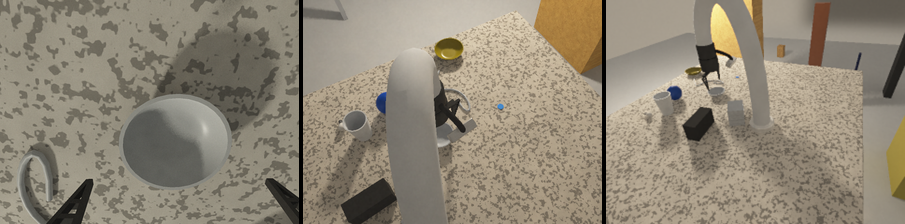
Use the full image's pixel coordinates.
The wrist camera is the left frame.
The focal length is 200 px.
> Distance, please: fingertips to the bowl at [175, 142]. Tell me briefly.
Distance from the fingertips to the bowl at [175, 142]: 0.051 m.
